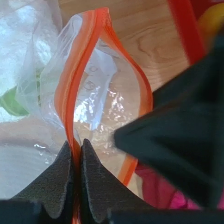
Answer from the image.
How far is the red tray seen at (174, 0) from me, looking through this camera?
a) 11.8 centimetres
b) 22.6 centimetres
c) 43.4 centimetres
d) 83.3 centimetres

b

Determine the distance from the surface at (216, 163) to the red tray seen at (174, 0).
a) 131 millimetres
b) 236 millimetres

a

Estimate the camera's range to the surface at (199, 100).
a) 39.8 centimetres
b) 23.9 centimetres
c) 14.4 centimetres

c

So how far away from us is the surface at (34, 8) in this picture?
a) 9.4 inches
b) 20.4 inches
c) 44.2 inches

a

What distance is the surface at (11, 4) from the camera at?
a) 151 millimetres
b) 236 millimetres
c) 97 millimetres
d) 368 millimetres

b

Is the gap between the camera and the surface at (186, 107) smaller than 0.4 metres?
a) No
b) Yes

b

